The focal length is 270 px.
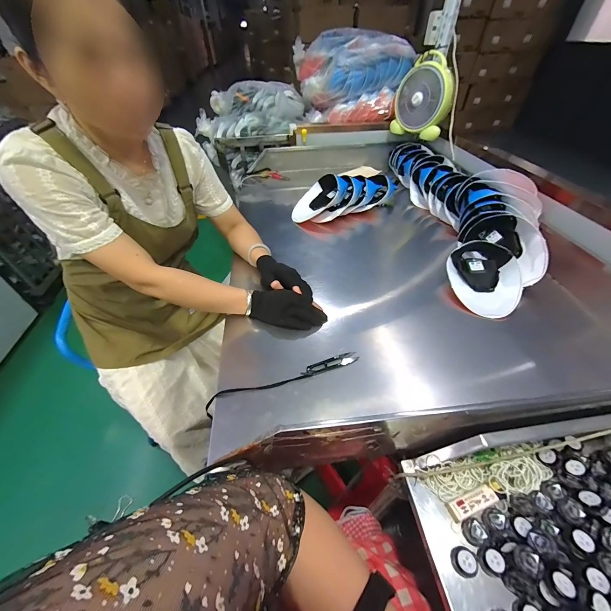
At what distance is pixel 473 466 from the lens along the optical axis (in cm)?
38.5

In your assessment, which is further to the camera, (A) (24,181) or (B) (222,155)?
(B) (222,155)

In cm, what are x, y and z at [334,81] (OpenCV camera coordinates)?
(11.7, -90.0, 109.0)

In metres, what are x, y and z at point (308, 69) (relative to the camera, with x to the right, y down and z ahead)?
(0.015, -1.159, 1.334)

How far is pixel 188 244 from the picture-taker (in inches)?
28.92

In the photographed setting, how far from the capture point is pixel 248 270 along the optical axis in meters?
0.772

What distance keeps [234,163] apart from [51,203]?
0.956 meters

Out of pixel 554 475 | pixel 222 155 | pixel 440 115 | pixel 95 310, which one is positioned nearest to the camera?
pixel 554 475

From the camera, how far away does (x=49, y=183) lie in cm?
43.1

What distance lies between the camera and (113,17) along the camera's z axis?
0.385 meters

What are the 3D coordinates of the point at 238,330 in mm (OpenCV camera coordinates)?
(-148, 56, 598)

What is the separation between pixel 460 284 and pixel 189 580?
2.219ft

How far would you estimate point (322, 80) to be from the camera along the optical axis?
112.7 cm

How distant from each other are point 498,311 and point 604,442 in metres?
0.268

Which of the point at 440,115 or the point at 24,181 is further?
the point at 440,115

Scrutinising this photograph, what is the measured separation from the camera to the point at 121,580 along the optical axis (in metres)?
0.126

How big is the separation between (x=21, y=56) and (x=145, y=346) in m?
0.591

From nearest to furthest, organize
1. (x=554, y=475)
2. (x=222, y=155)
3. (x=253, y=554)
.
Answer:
(x=253, y=554)
(x=554, y=475)
(x=222, y=155)

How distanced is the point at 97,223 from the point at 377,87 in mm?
1206

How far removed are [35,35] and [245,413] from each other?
24.29 inches

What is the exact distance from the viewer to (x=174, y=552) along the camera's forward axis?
15.0 cm

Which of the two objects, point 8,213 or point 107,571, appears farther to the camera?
point 8,213

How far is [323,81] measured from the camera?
1.125 meters
